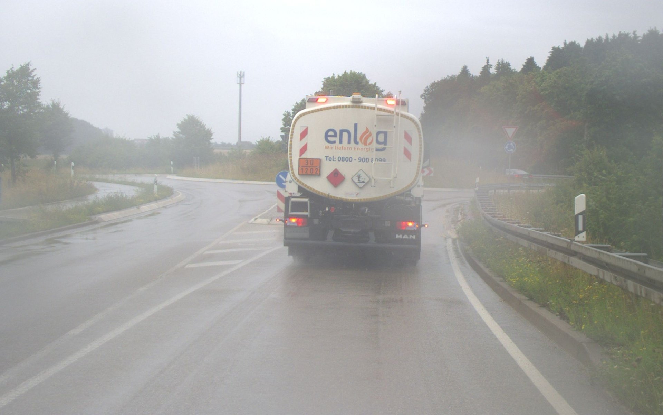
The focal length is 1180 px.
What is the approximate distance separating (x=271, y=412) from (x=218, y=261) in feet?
42.4

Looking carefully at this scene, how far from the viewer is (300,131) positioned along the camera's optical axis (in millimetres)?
20609

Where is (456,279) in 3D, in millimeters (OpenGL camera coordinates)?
(2194, -1308, -20390)

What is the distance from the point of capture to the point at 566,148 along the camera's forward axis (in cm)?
1398

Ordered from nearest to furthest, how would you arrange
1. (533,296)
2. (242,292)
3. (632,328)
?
(632,328), (533,296), (242,292)

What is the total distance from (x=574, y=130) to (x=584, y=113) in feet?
0.76

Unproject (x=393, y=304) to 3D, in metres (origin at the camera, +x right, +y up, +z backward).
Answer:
(1.11, -1.73, -20.46)

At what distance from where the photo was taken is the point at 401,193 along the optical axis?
2052 centimetres

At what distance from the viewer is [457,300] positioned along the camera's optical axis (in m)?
20.4

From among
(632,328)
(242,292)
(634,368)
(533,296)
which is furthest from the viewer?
(242,292)

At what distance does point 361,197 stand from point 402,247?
113cm

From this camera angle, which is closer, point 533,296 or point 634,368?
point 634,368

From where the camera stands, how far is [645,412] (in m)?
7.89

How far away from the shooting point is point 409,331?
2039cm

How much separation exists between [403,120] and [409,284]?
2.82 m

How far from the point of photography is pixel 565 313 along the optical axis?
42.4 feet

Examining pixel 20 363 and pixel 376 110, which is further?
pixel 376 110

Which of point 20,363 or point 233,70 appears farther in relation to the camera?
point 233,70

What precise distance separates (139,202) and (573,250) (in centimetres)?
3380

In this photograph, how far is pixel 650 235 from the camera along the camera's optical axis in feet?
84.6

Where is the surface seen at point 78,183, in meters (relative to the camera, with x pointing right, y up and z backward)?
(-11.24, 0.87, -52.98)

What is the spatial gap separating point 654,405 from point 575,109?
651 centimetres

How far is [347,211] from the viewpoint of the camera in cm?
2057
